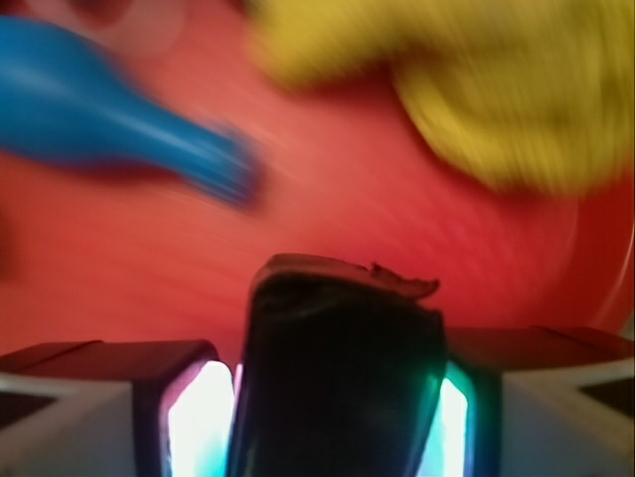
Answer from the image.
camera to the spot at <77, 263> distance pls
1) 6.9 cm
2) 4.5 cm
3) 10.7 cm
3) 10.7 cm
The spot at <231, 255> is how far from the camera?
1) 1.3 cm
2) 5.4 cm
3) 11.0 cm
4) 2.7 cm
3) 11.0 cm
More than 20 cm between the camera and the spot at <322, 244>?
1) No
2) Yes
1) No
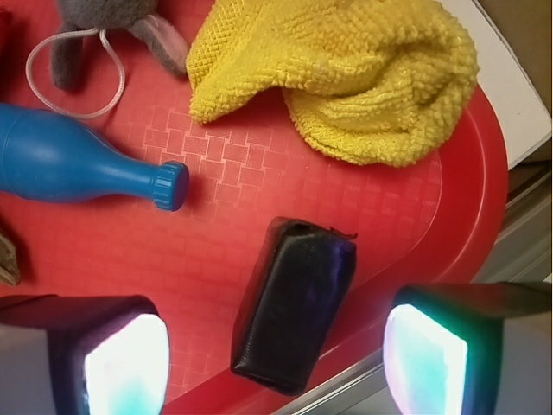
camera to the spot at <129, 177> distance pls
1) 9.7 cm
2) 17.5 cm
1) 9.7 cm
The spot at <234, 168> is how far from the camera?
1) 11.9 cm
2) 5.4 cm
1) 11.9 cm
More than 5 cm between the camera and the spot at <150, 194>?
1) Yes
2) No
1) Yes
